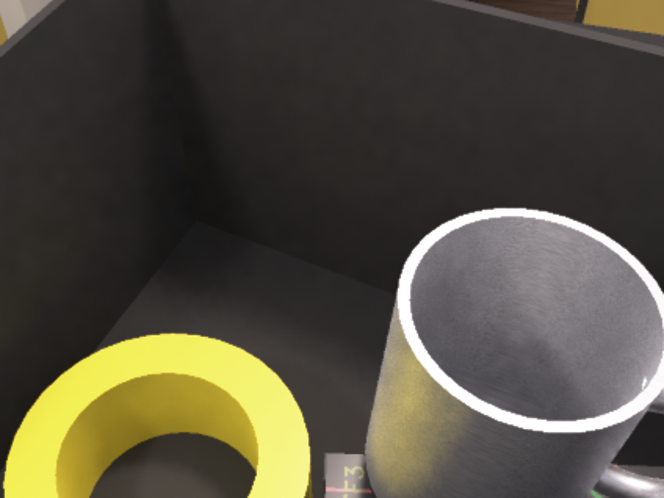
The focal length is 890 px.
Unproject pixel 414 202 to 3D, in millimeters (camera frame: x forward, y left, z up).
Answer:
(385, -35, 20)

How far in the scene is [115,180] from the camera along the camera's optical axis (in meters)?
0.384

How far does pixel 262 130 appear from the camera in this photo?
1.298 ft

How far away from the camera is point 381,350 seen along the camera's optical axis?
0.416 metres

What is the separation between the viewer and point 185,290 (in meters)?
0.440

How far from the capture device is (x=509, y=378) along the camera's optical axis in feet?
1.079

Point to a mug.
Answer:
(537, 356)

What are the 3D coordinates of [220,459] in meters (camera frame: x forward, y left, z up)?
(0.379, 0.048, -0.090)

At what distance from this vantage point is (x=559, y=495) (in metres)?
0.254

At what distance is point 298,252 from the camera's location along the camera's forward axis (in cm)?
44.9

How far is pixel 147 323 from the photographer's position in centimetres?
42.6
